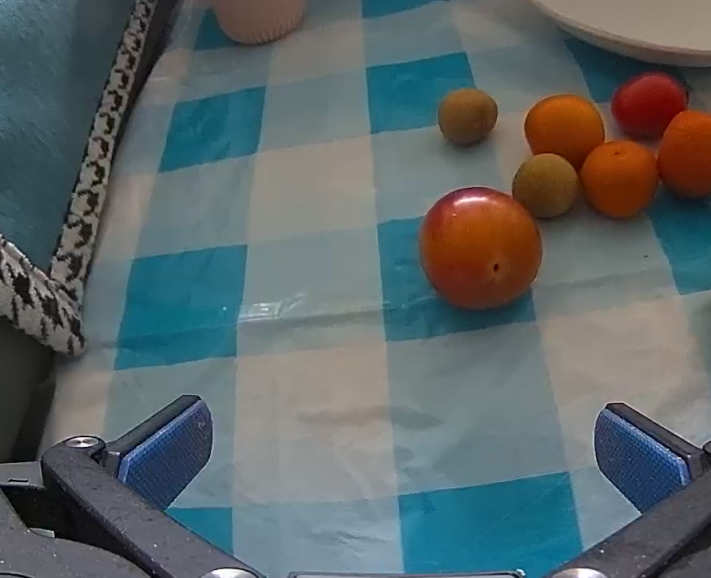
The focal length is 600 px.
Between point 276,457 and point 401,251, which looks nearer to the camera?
point 276,457

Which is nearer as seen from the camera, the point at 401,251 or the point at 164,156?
the point at 401,251

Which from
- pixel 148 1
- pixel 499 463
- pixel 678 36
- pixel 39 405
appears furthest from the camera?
pixel 148 1

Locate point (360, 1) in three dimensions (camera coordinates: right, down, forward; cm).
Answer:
(0.1, -18.7, 36.0)

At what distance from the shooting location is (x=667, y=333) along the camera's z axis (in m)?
0.195

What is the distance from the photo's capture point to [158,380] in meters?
0.227

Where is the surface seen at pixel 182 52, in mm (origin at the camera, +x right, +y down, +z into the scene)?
(-117, -155, 363)

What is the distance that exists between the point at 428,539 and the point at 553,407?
0.061 meters

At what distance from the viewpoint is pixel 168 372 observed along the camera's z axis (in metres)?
0.228

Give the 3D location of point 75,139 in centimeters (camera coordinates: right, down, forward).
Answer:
(-13.6, -7.0, 25.9)

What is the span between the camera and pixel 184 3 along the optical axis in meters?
0.405

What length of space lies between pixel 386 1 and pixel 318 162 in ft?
0.497

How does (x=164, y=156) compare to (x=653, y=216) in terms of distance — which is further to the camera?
(x=164, y=156)

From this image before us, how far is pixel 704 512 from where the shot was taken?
6.9 cm

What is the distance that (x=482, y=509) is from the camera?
0.177 meters

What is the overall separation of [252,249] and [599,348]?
0.148m

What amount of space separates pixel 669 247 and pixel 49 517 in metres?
0.224

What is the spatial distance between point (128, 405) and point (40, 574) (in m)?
0.175

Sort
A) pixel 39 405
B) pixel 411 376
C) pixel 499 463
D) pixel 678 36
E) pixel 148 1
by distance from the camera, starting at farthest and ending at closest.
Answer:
pixel 148 1, pixel 678 36, pixel 39 405, pixel 411 376, pixel 499 463

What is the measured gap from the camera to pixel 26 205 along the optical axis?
0.712 ft

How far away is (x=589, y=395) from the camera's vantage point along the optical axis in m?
0.190

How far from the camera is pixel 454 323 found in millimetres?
217
